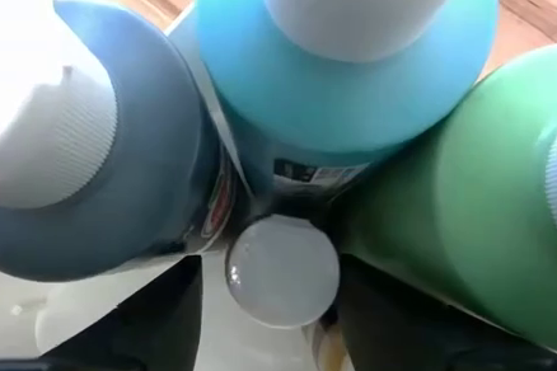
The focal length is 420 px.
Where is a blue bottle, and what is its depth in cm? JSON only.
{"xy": [346, 57], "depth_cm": 5.8}
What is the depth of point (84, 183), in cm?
6.1
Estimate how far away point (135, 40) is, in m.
0.069
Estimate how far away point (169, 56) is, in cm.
7.0
